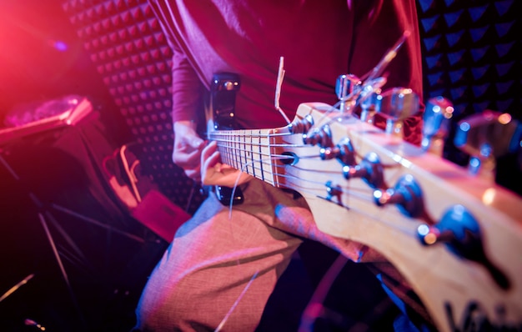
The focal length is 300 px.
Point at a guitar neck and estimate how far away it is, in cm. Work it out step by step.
Location: (248, 151)
Edge pixels: (213, 131), (273, 167)
Span in the image = sqrt((273 - 213)**2 + (167 - 131)**2) = 70 px
Physical span ~ 13.0 cm
Depth = focal length * physical span / span in the image = 300 * 13.0 / 70 = 55.7 cm
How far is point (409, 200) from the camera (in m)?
0.29
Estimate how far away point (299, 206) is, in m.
0.65
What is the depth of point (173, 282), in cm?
64.6
